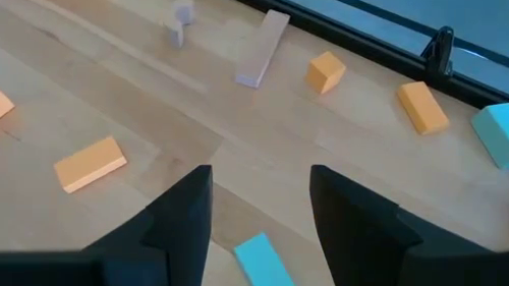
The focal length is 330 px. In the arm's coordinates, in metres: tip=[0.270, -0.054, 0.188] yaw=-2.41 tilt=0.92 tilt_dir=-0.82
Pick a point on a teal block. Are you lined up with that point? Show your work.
Teal block: at (267, 270)
Spot straight below the gripper: (251, 273)
Offset right in the picture: about 0.013 m
Offset up in the picture: about 0.002 m
Picture right, in the arm's axes = (cos(yaw), sin(yaw)) = (cos(-2.41), sin(-2.41)) = (-0.744, -0.668)
Picture up, in the arm's axes = (-sin(yaw), cos(yaw)) = (0.668, -0.744)
Move = offset right * picture right + offset up * picture up = 0.013 * (-0.744, -0.668) + 0.002 * (0.668, -0.744) = (-0.008, -0.010) m
New position = tip + move = (0.270, -0.054) + (-0.008, -0.010) = (0.262, -0.064) m
Length of the move = sqrt((-0.008)^2 + (-0.010)^2) = 0.013 m
Lined up (within 0.02 m)? 0.013 < 0.02, so yes
